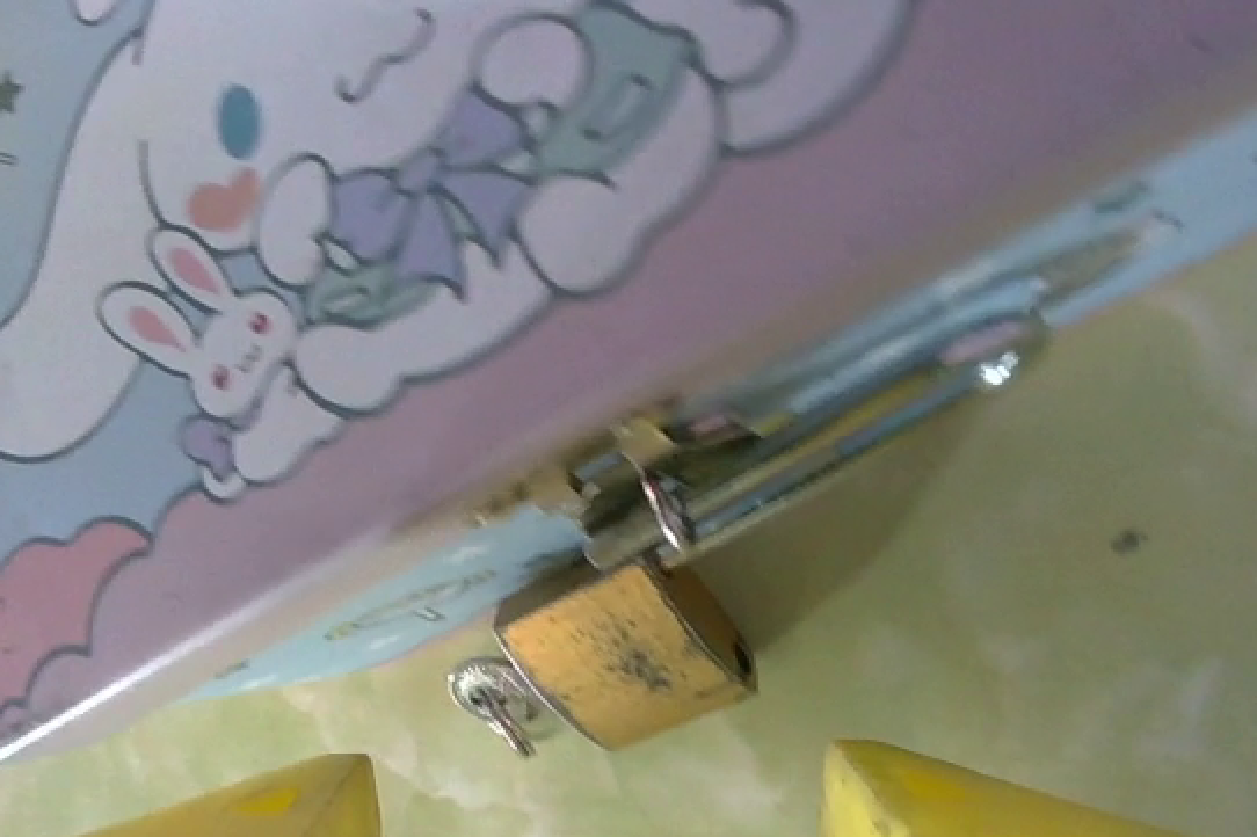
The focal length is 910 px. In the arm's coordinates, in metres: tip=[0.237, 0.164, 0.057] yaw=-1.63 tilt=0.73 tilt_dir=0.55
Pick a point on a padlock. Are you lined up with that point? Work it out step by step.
Padlock: pixel (622, 652)
Where the gripper would land if lowered straight down: (744, 719)
Error right in the picture ≈ -0.005 m
Error up in the picture ≈ 0.013 m
Picture right, in the arm's axes = (cos(yaw), sin(yaw)) = (cos(-1.63), sin(-1.63)) = (-0.059, -0.998)
Picture up, in the arm's axes = (-sin(yaw), cos(yaw)) = (0.998, -0.059)
Move = error right * picture right + error up * picture up = -0.005 * (-0.059, -0.998) + 0.013 * (0.998, -0.059) = (0.013, 0.004) m
Goal = tip + move = (0.237, 0.164) + (0.013, 0.004) = (0.250, 0.168) m
Distance to move = sqrt(0.013^2 + 0.004^2) = 0.014 m
Lined up (within 0.02 m)? 0.014 < 0.02, so yes
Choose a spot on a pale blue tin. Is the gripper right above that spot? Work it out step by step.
Pale blue tin: pixel (532, 158)
Where the gripper would land if lowered straight down: (744, 719)
Error right in the picture ≈ 0.009 m, ignoring height (the point only appears left of the landing spot because of the viewpoint)
Error up in the picture ≈ 0.057 m
Picture right, in the arm's axes = (cos(yaw), sin(yaw)) = (cos(-1.63), sin(-1.63)) = (-0.059, -0.998)
Picture up, in the arm's axes = (-sin(yaw), cos(yaw)) = (0.998, -0.059)
Move = error right * picture right + error up * picture up = 0.009 * (-0.059, -0.998) + 0.057 * (0.998, -0.059) = (0.056, -0.012) m
Goal = tip + move = (0.237, 0.164) + (0.056, -0.012) = (0.293, 0.152) m
Distance to move = sqrt(0.056^2 + (-0.012)^2) = 0.057 m
Lined up (within 0.02 m)? 0.057 >= 0.02, so no
